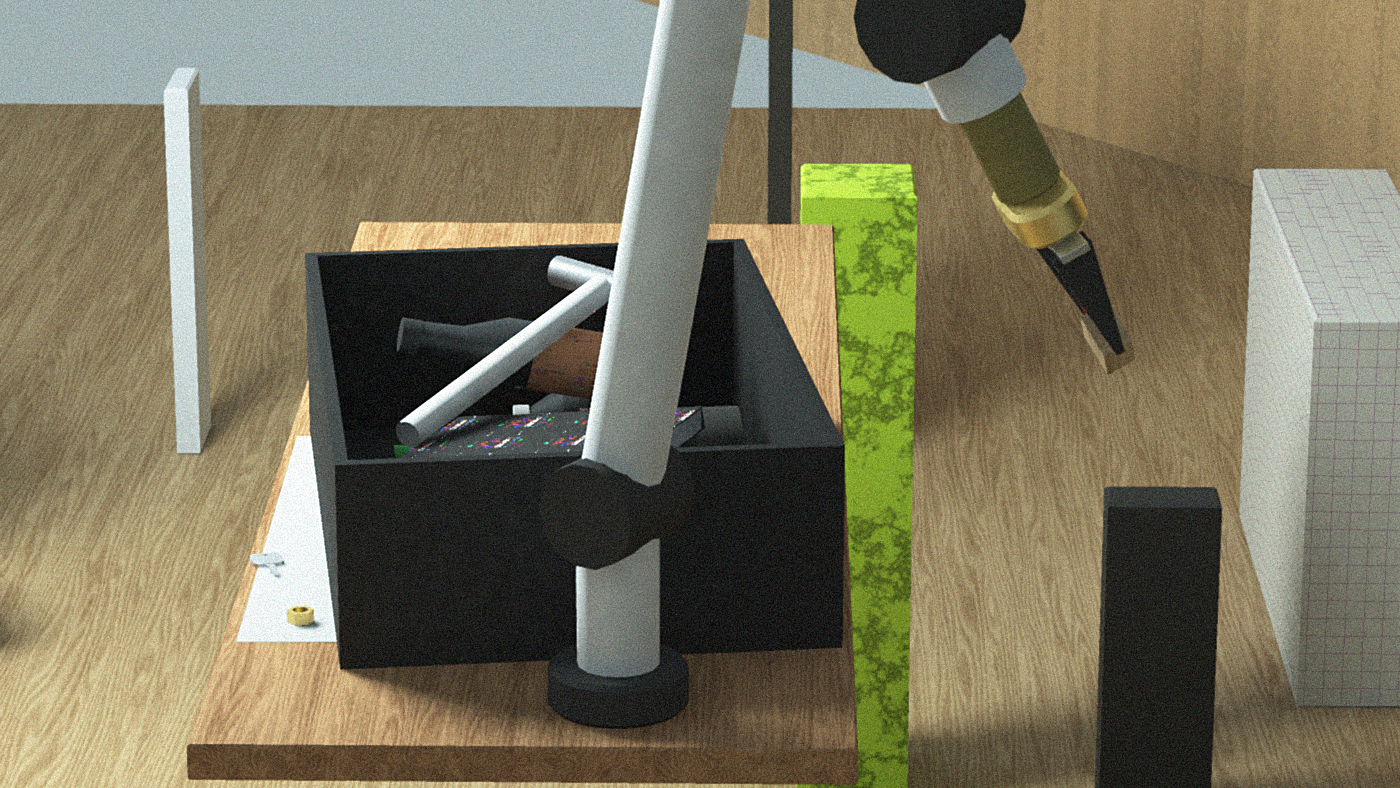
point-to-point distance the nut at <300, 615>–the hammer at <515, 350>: 0.38 metres
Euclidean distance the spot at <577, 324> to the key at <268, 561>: 0.38 metres
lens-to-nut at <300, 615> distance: 3.56 metres
